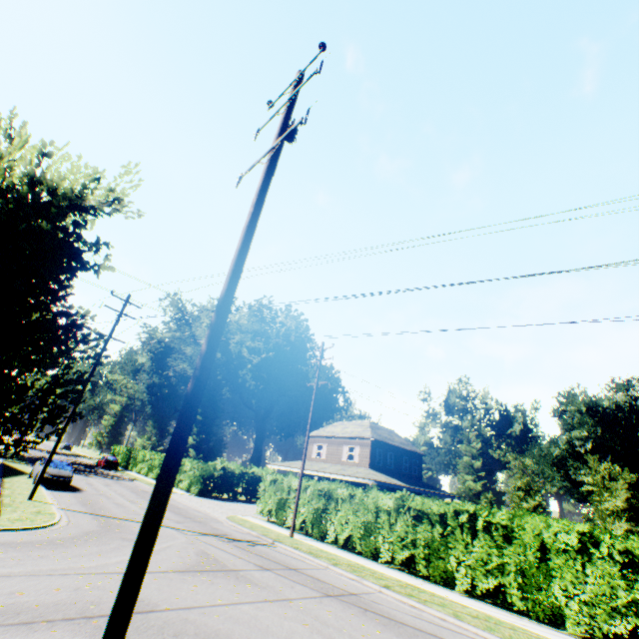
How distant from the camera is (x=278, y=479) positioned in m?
23.3

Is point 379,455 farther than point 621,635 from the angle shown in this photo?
Yes

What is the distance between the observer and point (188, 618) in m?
7.13

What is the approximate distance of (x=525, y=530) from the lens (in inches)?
474

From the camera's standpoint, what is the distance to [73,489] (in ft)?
71.3

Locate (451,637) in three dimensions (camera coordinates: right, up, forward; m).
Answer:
(3.58, -8.62, 8.66)

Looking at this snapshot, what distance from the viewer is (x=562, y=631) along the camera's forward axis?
1030 centimetres

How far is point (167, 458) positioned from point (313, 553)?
1439 centimetres

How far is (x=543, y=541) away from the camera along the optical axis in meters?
11.7

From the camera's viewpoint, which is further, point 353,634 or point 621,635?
point 621,635

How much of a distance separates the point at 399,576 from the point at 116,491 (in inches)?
850

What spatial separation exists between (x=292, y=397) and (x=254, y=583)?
5690cm

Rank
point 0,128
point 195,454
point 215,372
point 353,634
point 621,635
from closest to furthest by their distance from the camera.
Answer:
point 0,128 → point 353,634 → point 621,635 → point 195,454 → point 215,372

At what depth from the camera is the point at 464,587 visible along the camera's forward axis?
12391 mm

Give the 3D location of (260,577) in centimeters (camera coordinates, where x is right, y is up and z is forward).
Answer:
(-199, -864, 1070)

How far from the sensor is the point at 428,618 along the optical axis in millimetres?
9750

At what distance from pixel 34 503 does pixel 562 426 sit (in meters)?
64.4

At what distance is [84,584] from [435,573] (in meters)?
12.7

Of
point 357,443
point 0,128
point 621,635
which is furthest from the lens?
point 357,443

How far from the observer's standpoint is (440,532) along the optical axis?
15547mm

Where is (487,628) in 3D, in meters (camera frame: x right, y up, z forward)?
(4.97, -9.12, 9.43)

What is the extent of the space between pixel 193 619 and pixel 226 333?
2570 inches

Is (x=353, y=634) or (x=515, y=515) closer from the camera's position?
(x=353, y=634)
